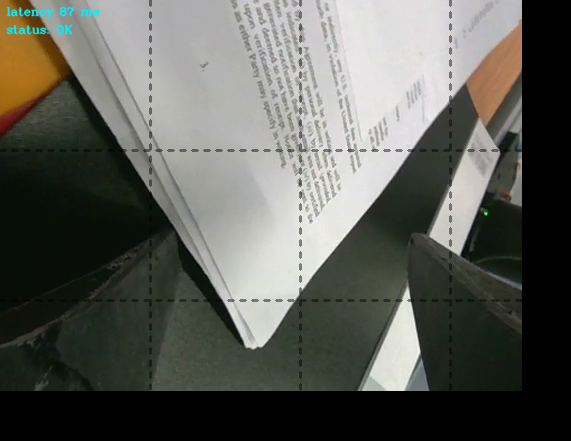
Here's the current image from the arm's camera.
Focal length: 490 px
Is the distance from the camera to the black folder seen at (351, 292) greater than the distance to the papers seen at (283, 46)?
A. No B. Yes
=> B
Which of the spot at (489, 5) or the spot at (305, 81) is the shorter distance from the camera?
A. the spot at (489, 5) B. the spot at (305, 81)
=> B
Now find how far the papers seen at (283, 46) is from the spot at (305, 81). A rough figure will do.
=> 18 millimeters
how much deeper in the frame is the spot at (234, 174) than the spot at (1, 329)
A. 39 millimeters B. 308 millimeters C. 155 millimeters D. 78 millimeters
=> D
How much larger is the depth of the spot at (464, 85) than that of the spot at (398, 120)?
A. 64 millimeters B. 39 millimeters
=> A
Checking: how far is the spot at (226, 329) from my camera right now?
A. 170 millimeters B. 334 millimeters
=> A
